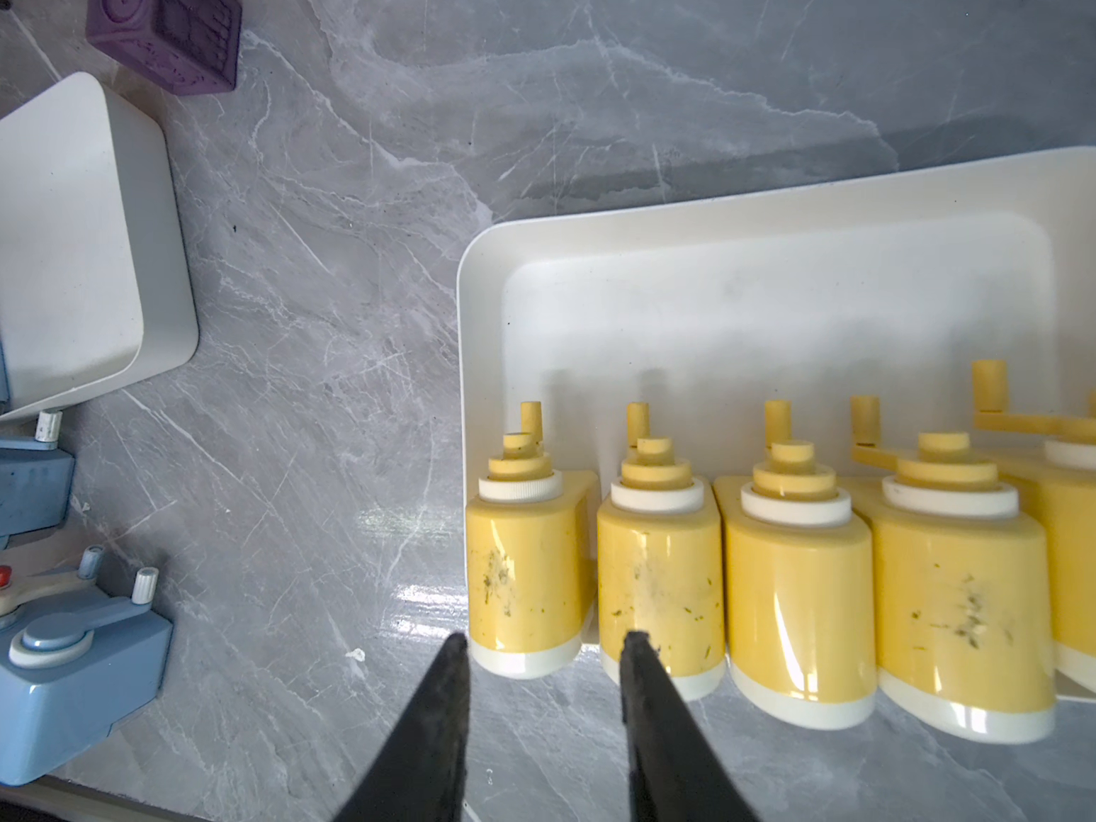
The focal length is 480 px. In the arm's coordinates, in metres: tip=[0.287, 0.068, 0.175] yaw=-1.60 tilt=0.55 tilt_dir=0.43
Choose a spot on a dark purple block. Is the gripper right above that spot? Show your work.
Dark purple block: pixel (161, 23)
Going straight down, the gripper lands at: (608, 542)
Error right in the picture ≈ -0.271 m
Error up in the picture ≈ 0.256 m
Picture right, in the arm's axes = (cos(yaw), sin(yaw)) = (cos(-1.60), sin(-1.60)) = (-0.029, -1.000)
Picture up, in the arm's axes = (-sin(yaw), cos(yaw)) = (1.000, -0.029)
Move = error right × picture right + error up × picture up = -0.271 × (-0.029, -1.000) + 0.256 × (1.000, -0.029) = (0.264, 0.264) m
Goal = tip + move = (0.287, 0.068) + (0.264, 0.264) = (0.551, 0.332) m
Length of the move = √(0.264² + 0.264²) = 0.373 m
Lined up (within 0.02 m)? 0.373 ≥ 0.02, so no
